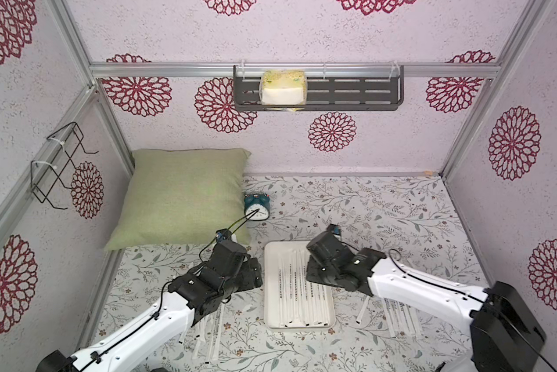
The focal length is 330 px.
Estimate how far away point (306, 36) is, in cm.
90.0
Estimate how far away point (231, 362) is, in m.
0.82
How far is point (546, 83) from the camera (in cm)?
82.0
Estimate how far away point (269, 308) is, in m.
0.91
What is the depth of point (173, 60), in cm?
94.5
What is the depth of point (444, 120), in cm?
112.5
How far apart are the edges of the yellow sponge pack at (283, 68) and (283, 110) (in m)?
0.12
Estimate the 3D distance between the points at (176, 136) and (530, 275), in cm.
115.6
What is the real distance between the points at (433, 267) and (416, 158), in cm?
44.7
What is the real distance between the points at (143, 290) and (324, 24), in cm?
89.6
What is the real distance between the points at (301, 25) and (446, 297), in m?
0.75
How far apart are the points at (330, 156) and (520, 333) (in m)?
0.86
